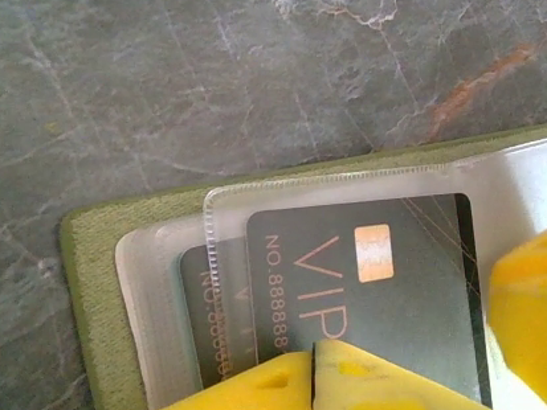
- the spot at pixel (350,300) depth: 10.4 cm
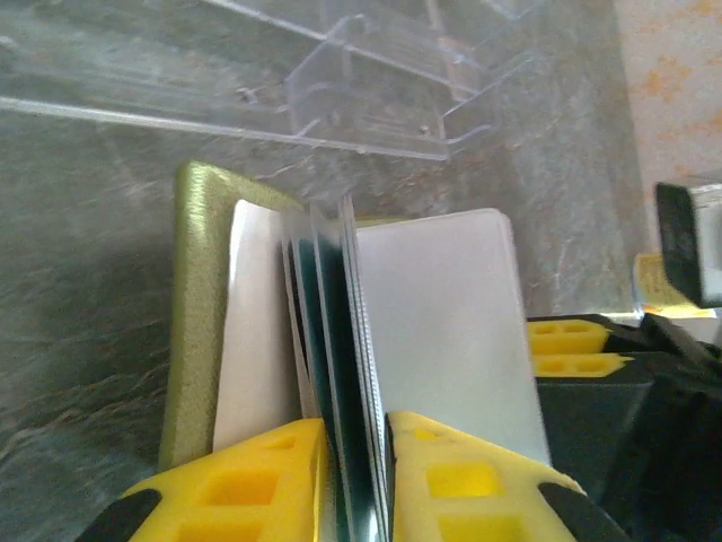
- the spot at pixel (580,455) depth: 14.3 cm
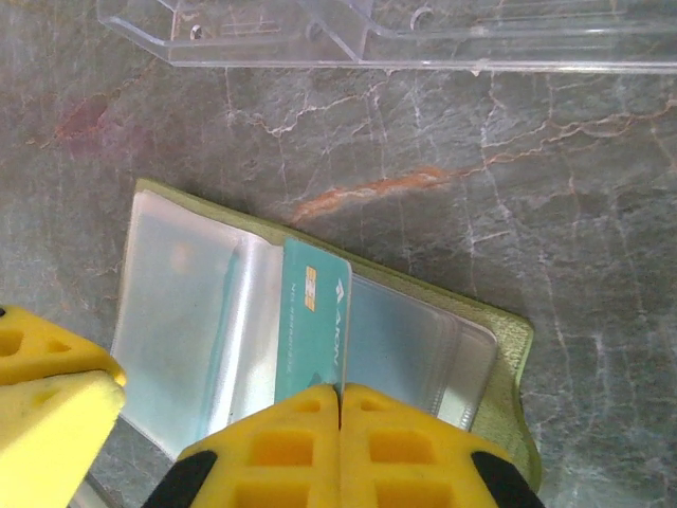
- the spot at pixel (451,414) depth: 10.8 cm
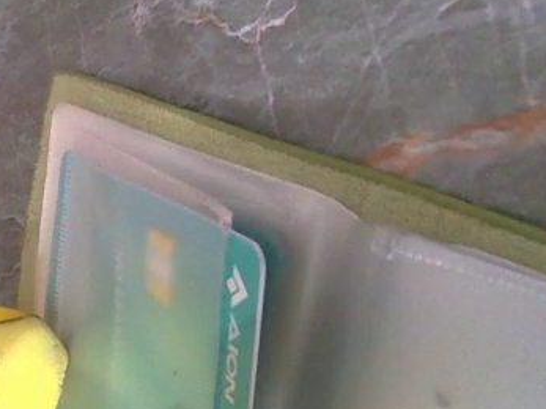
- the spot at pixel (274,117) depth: 10.4 cm
